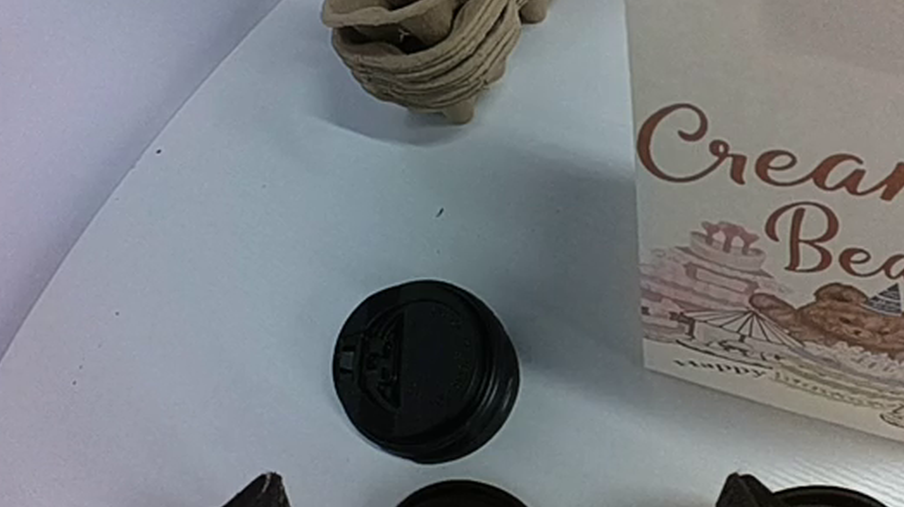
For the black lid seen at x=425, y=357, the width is 8.7cm.
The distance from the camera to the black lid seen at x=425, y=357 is 27.4cm.
